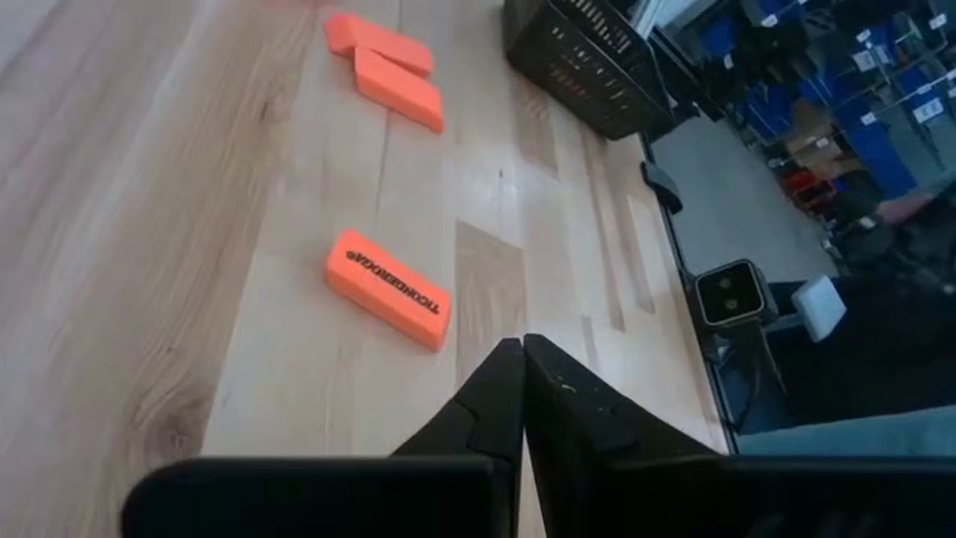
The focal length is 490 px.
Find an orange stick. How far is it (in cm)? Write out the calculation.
Location: (366, 275)
Edges: (331, 251), (446, 327)
Size in pixels = √((446 - 331)² + (327 - 251)²) = 138 px
Physical size ≈ 5.3 cm
Distance = focal length × physical size / size in pixels = 490 × 5.3 / 138 = 18.8 cm
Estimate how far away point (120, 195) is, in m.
0.145
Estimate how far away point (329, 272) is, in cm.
17.2
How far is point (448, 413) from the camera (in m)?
0.069
